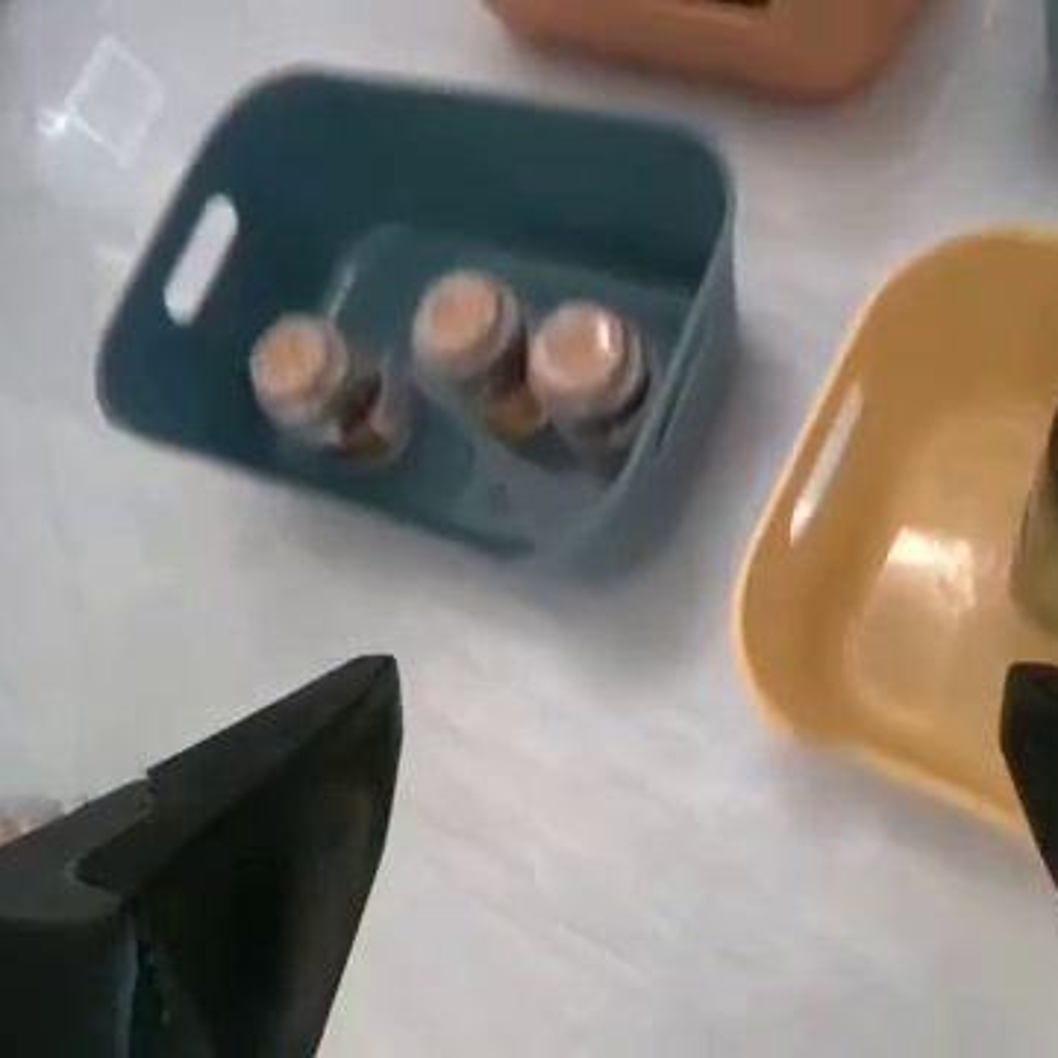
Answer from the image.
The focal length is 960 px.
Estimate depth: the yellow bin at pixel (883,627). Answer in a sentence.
The estimated depth of the yellow bin at pixel (883,627) from the camera is 294 millimeters.

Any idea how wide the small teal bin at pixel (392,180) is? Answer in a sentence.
To fit around the small teal bin at pixel (392,180), the fingers should spread 209 millimeters.

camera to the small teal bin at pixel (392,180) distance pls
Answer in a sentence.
The small teal bin at pixel (392,180) has a depth from the camera of 373 millimeters.

